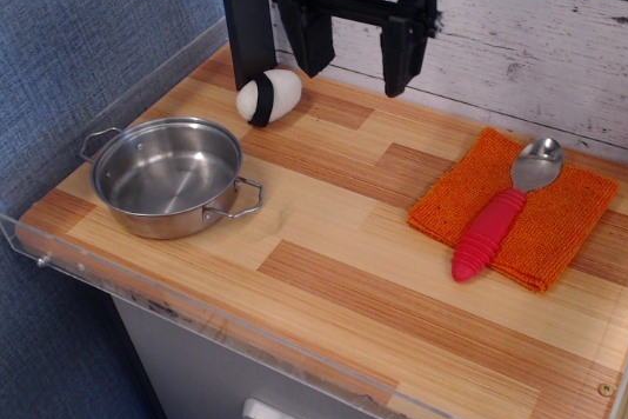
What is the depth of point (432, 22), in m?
0.357
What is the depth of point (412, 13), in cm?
35.6
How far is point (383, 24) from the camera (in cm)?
36.1
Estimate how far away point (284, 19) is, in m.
0.393
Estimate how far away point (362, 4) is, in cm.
37.4
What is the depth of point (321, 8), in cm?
38.8
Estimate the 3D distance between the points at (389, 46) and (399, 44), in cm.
0.6
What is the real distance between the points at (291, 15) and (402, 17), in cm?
6.9
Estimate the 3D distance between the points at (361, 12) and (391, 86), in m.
0.042
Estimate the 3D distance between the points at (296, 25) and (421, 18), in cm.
7.4
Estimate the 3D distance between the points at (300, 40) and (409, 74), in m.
0.064
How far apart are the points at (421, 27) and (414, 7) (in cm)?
1.1
